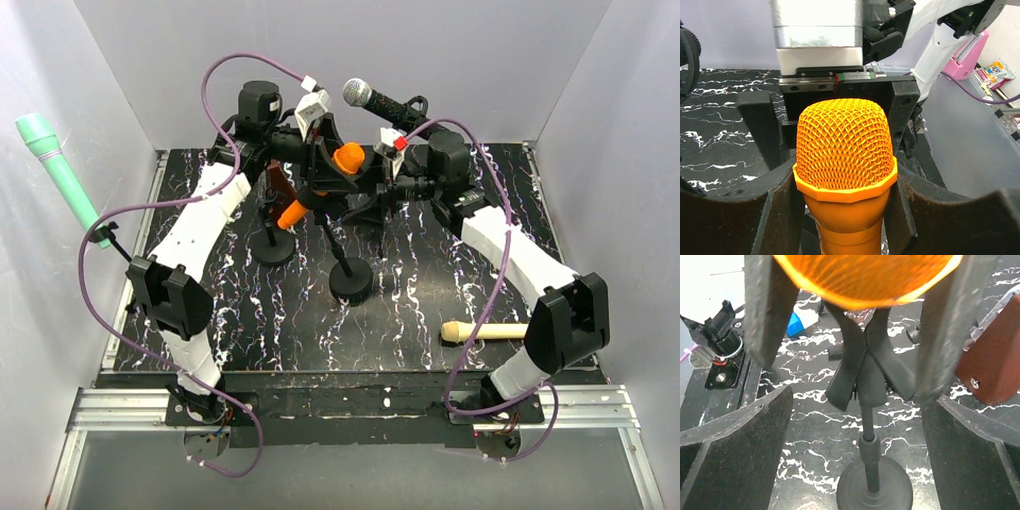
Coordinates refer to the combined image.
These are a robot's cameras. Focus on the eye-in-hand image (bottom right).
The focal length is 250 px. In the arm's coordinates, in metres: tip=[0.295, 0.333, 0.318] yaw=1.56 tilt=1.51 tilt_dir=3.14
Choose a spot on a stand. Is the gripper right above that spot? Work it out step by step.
Stand: pixel (874, 490)
Going straight down, the gripper lands at: (854, 391)
Error right in the picture ≈ 0.000 m
Error up in the picture ≈ -0.007 m
Picture right, in the arm's axes = (cos(yaw), sin(yaw)) = (cos(1.56), sin(1.56)) = (0.011, 1.000)
Picture up, in the arm's axes = (-sin(yaw), cos(yaw)) = (-1.000, 0.011)
Move = error right * picture right + error up * picture up = 0.000 * (0.011, 1.000) + (-0.007) * (-1.000, 0.011) = (0.007, 0.000) m
Goal = tip + move = (0.295, 0.333) + (0.007, 0.000) = (0.302, 0.333) m
Length of the move = sqrt(0.007^2 + 0.000^2) = 0.007 m
Lined up (within 0.02 m)? 0.007 < 0.02, so yes
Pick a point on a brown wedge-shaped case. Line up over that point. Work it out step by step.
Brown wedge-shaped case: pixel (1003, 345)
Going straight down, the gripper lands at: (854, 391)
Error right in the picture ≈ 0.194 m
Error up in the picture ≈ 0.155 m
Picture right, in the arm's axes = (cos(yaw), sin(yaw)) = (cos(1.56), sin(1.56)) = (0.011, 1.000)
Picture up, in the arm's axes = (-sin(yaw), cos(yaw)) = (-1.000, 0.011)
Move = error right * picture right + error up * picture up = 0.194 * (0.011, 1.000) + 0.155 * (-1.000, 0.011) = (-0.153, 0.196) m
Goal = tip + move = (0.295, 0.333) + (-0.153, 0.196) = (0.142, 0.529) m
Length of the move = sqrt((-0.153)^2 + 0.196^2) = 0.249 m
Lined up already (within 0.02 m)? 0.249 >= 0.02, so no
